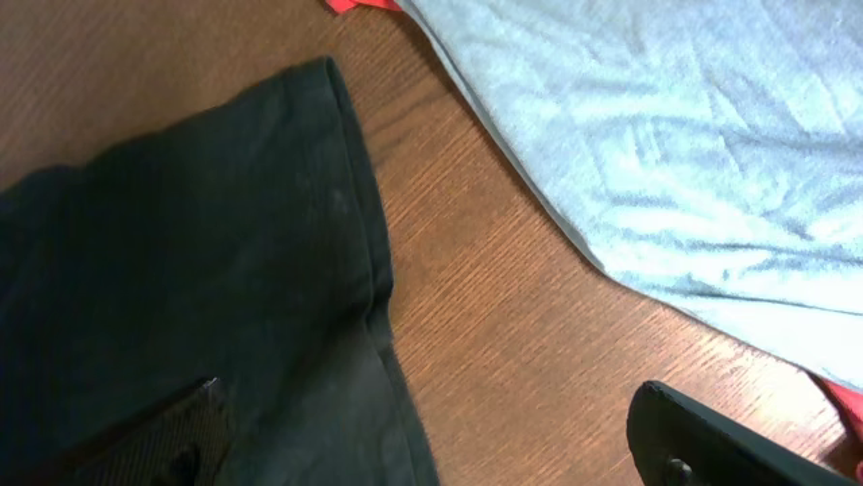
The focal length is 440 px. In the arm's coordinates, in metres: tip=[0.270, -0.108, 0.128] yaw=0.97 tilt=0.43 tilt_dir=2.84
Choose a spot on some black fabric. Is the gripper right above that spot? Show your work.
Black fabric: at (196, 251)
Where the gripper would land: (463, 302)
Error right in the image ≈ -0.152 m
Error up in the image ≈ 0.026 m
Image right, in the arm's axes = (cos(yaw), sin(yaw)) = (cos(0.97), sin(0.97)) = (0.565, 0.825)
Image up, in the arm's axes = (-sin(yaw), cos(yaw)) = (-0.825, 0.565)
Move = error right · image right + error up · image up = -0.152 · (0.565, 0.825) + 0.026 · (-0.825, 0.565) = (-0.107, -0.111) m
Goal = tip + move = (0.270, -0.108) + (-0.107, -0.111) = (0.163, -0.219) m
Length of the move = √((-0.107)² + (-0.111)²) = 0.154 m
Lined up (within 0.02 m)? 0.154 ≥ 0.02, so no
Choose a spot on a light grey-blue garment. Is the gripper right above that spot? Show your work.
Light grey-blue garment: at (669, 108)
Where the gripper would land: (463, 302)
Error right in the image ≈ 0.098 m
Error up in the image ≈ 0.096 m
Image right, in the arm's axes = (cos(yaw), sin(yaw)) = (cos(0.97), sin(0.97)) = (0.565, 0.825)
Image up, in the arm's axes = (-sin(yaw), cos(yaw)) = (-0.825, 0.565)
Move = error right · image right + error up · image up = 0.098 · (0.565, 0.825) + 0.096 · (-0.825, 0.565) = (-0.024, 0.135) m
Goal = tip + move = (0.270, -0.108) + (-0.024, 0.135) = (0.246, 0.027) m
Length of the move = √((-0.024)² + 0.135²) = 0.137 m
Lined up (within 0.02 m)? 0.137 ≥ 0.02, so no
